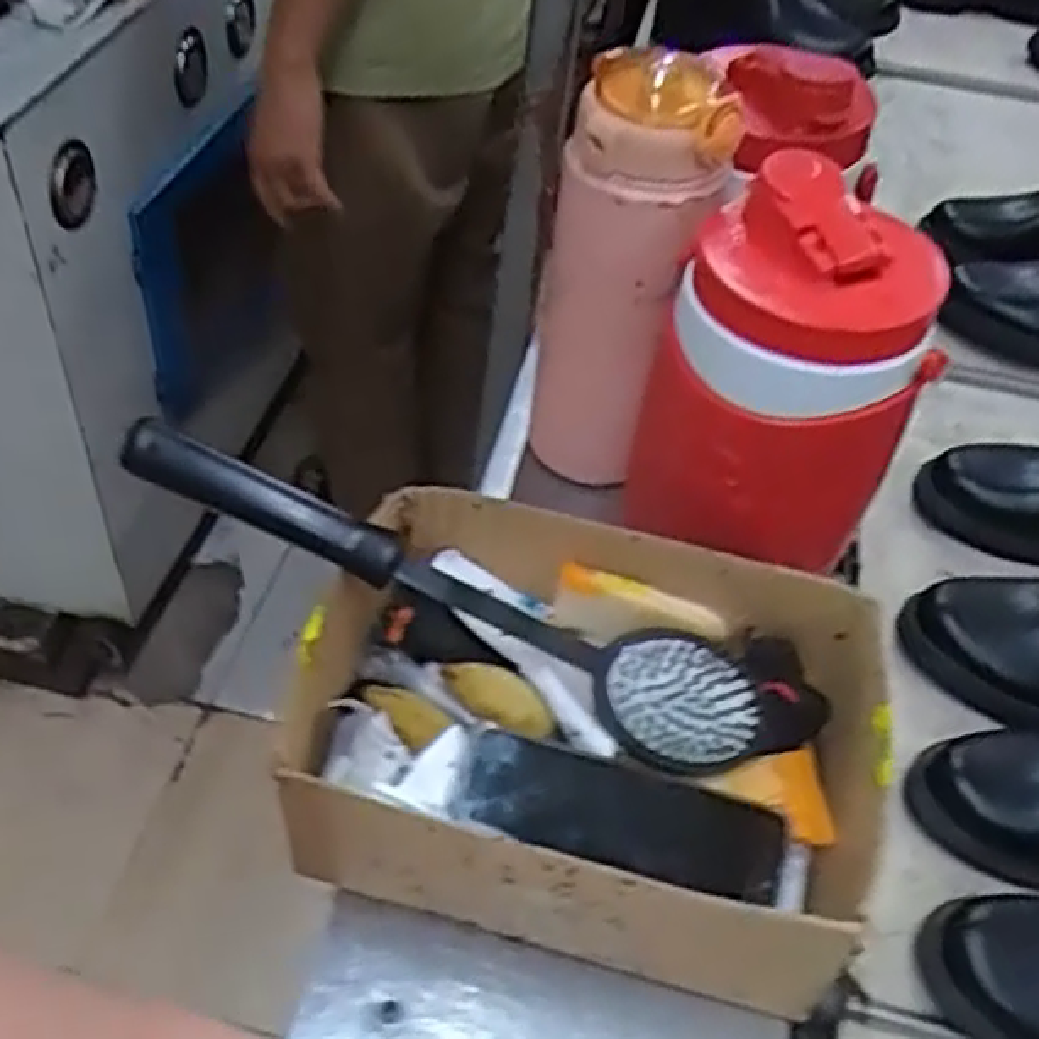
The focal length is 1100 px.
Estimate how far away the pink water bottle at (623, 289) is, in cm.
68.4
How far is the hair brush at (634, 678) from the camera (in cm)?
56.2
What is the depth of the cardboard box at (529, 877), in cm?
57.0
